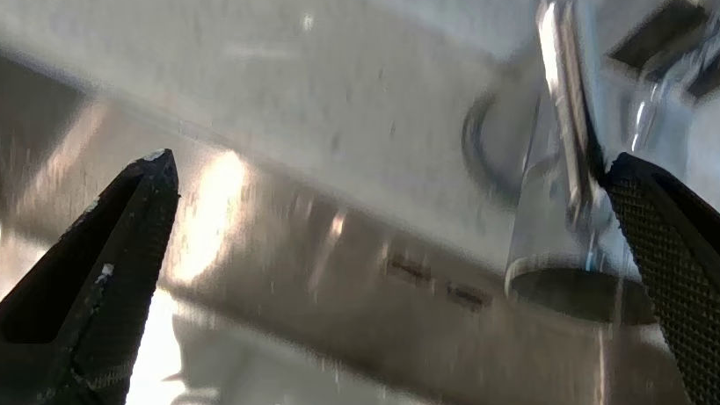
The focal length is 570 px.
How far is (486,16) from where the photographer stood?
0.248 metres

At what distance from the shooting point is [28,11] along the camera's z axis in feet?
0.637

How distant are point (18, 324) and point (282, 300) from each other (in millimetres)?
253

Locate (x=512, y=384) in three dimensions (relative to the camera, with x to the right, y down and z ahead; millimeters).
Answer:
(88, 106, 338)

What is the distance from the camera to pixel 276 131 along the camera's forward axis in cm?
21.1

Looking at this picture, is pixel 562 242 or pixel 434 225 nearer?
pixel 562 242

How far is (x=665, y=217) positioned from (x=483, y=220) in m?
0.128

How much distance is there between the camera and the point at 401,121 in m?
0.231

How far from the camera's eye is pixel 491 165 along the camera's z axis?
0.779ft

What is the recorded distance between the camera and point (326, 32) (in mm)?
234

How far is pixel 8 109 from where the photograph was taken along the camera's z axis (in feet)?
0.760

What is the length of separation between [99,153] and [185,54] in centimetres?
6.5

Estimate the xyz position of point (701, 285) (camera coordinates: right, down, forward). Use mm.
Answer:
(53, 13, 89)

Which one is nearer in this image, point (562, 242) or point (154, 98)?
point (562, 242)

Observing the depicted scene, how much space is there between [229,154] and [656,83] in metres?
0.141

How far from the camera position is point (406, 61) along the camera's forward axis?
24.3cm

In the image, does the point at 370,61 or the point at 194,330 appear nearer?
the point at 370,61
